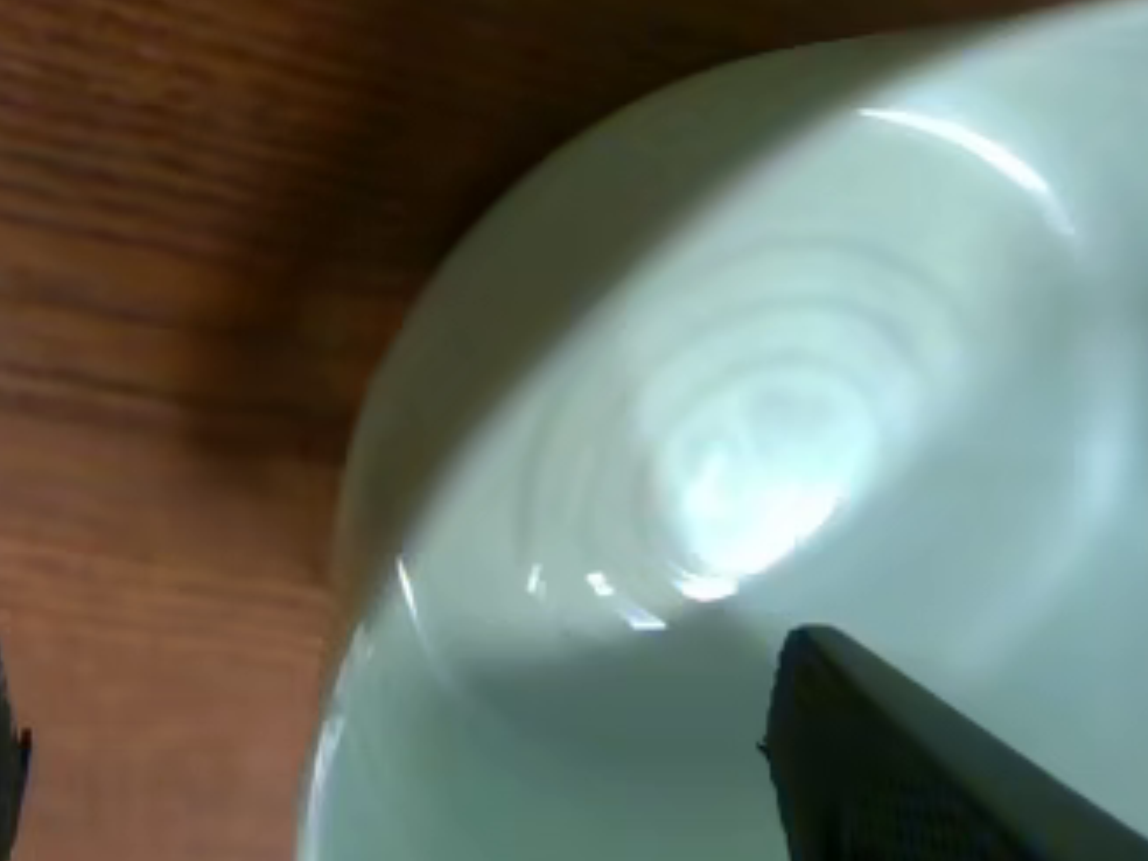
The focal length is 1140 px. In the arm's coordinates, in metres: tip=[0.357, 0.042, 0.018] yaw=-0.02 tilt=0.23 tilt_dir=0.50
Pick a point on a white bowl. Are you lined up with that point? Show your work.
White bowl: pixel (999, 372)
Going straight down, the gripper lands at: (346, 517)
Error right in the picture ≈ 0.076 m
Error up in the picture ≈ 0.013 m
Picture right, in the arm's axes = (cos(yaw), sin(yaw)) = (cos(-0.02), sin(-0.02)) = (1.000, -0.020)
Picture up, in the arm's axes = (-sin(yaw), cos(yaw)) = (0.020, 1.000)
Move = error right × picture right + error up × picture up = 0.076 × (1.000, -0.020) + 0.013 × (0.020, 1.000) = (0.076, 0.011) m
New position = tip + move = (0.357, 0.042) + (0.076, 0.011) = (0.433, 0.053) m
Distance to move = √(0.076² + 0.011²) = 0.077 m
Lined up (within 0.02 m)? 0.077 ≥ 0.02, so no
